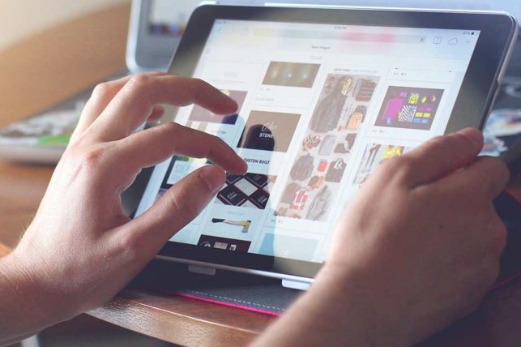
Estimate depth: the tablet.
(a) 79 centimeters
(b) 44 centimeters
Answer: (a)
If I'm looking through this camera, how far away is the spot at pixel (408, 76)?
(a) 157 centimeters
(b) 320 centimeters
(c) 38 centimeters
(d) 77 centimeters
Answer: (d)
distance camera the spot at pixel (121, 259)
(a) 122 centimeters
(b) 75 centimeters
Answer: (b)
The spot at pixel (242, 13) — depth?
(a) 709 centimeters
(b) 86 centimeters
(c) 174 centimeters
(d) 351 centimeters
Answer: (b)
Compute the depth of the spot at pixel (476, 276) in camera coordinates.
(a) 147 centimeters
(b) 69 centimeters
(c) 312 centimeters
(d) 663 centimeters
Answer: (b)
